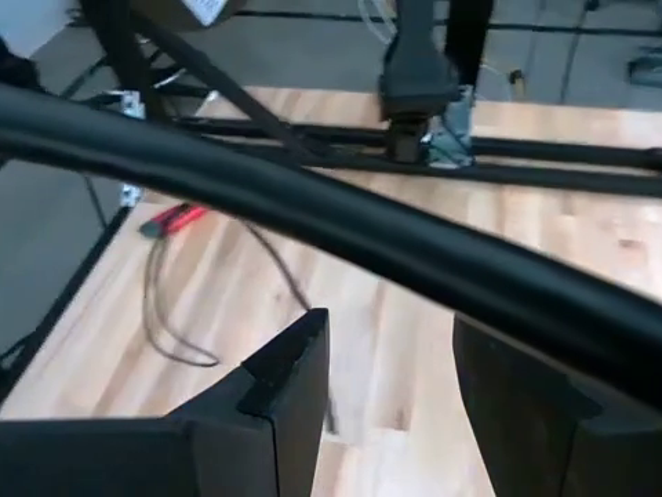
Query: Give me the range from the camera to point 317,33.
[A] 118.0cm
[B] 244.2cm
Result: B
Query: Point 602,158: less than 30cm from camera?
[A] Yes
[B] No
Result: B
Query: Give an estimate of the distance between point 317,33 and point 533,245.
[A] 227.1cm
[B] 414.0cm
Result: A
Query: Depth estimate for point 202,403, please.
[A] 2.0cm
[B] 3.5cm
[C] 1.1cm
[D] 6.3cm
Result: D
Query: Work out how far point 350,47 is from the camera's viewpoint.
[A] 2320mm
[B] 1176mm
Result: A
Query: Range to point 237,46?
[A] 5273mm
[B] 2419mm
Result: B
